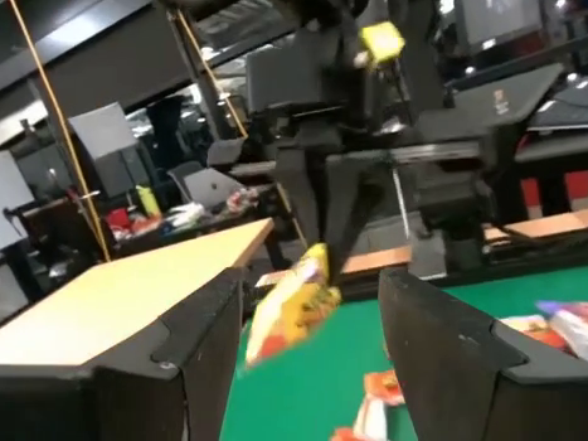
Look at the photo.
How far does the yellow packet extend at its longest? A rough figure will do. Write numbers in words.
Sixty-six millimetres
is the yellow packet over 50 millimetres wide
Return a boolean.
False
